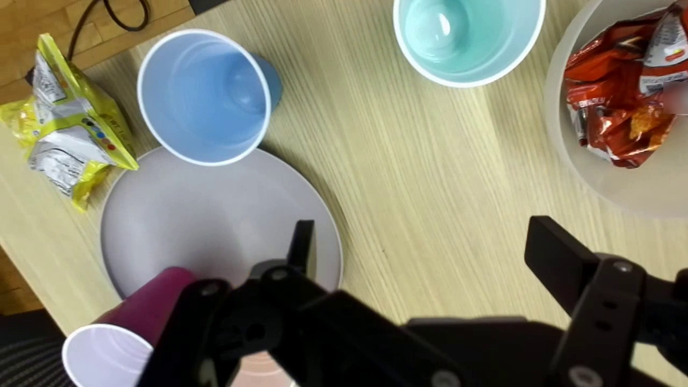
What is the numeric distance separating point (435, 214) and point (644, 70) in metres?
0.209

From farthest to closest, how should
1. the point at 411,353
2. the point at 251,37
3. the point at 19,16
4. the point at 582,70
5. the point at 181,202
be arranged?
the point at 19,16, the point at 181,202, the point at 251,37, the point at 582,70, the point at 411,353

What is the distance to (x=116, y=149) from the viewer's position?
34.1 centimetres

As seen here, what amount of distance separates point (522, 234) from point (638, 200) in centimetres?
10.5

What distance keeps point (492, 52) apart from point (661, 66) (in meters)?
0.124

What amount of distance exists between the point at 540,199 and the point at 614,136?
0.092 meters

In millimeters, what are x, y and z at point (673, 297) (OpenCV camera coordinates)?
(91, 29, 110)

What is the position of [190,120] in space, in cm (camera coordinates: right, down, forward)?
(-12.4, -5.8, 31.3)

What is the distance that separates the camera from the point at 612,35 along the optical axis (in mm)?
314

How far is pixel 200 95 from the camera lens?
0.337 metres

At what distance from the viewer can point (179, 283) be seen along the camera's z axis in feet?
1.367

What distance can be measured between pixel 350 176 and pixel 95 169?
0.832 feet

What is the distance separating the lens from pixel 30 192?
436mm

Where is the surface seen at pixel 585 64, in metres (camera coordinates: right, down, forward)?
(0.190, -0.103, 0.315)

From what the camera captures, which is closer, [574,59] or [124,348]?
[574,59]

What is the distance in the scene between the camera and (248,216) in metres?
0.421

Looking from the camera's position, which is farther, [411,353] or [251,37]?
[251,37]

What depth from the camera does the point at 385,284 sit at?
0.443 meters

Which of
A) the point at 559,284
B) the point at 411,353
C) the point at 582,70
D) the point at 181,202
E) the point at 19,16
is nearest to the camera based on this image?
the point at 411,353

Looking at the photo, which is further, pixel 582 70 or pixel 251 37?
pixel 251 37

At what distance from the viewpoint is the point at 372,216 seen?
417 mm

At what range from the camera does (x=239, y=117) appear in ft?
1.195

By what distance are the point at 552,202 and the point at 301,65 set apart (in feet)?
0.934
